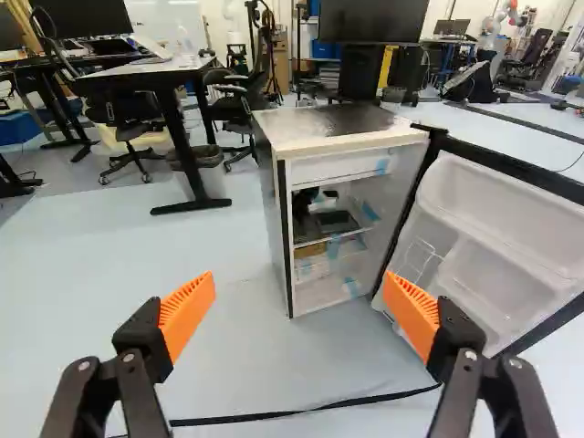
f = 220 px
Prompt: I need the depth offset of the spot at (474, 122) relative to the spot at (179, 128), please.
(A) 2.30m
(B) 3.70m
Response: A

Prompt: What distance separates the door located at (492, 261) from the camera?
(A) 0.54m
(B) 0.12m
(C) 0.25m
(D) 0.05m
Response: A

Prompt: Judge whether the spot at (145, 260) lies more than 3m away from the camera.
(A) Yes
(B) No
Response: B

Prompt: What depth does the camera see the fridge located at (355, 145) at?
(A) 0.27m
(B) 0.54m
Response: B

